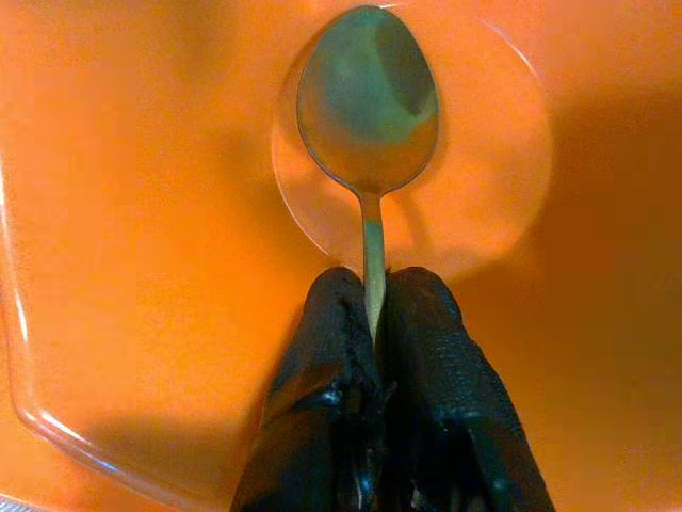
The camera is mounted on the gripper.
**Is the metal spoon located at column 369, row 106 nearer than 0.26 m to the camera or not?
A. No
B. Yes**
B

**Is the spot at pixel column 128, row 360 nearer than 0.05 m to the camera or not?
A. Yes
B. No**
B

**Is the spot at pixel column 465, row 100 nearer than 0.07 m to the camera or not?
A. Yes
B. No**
B

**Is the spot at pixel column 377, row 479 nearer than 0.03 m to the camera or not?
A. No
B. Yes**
A

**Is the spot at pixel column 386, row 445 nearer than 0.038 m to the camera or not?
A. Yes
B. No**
B

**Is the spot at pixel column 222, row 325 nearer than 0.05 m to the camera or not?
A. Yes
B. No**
B

